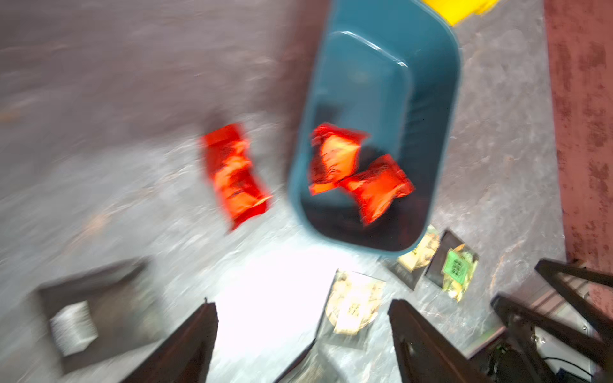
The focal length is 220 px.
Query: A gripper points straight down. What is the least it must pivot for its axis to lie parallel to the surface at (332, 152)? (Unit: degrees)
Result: 53°
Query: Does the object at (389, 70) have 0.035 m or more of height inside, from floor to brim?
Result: yes
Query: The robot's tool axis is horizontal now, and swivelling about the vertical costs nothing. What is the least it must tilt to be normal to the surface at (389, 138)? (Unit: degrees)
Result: 86°
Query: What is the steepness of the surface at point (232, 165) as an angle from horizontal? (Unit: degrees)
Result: 19°
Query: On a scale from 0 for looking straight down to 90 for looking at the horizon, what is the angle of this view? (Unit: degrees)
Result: 20°
